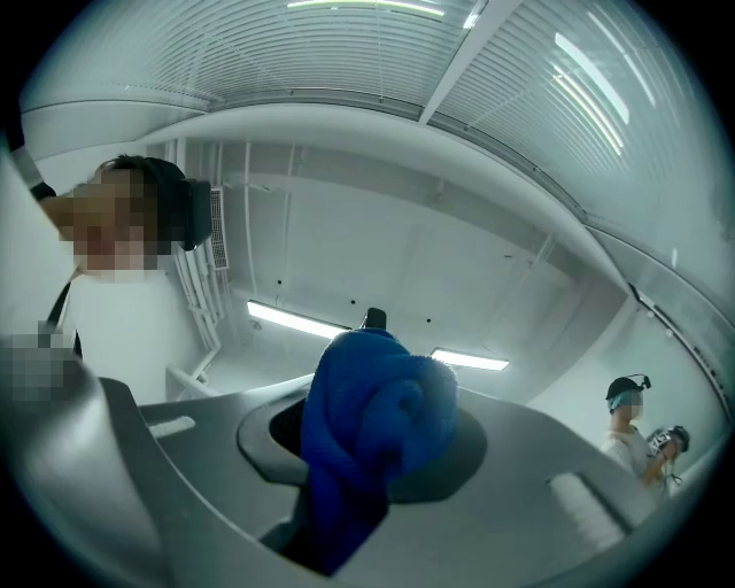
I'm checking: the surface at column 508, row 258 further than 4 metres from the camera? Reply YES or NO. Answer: NO
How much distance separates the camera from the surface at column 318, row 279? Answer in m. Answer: 2.04 metres
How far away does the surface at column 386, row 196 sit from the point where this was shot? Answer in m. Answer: 1.51 metres
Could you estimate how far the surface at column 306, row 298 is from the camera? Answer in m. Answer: 2.19 metres
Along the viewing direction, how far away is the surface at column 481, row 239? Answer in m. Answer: 1.58 metres
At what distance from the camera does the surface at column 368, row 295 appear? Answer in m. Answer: 2.09 metres
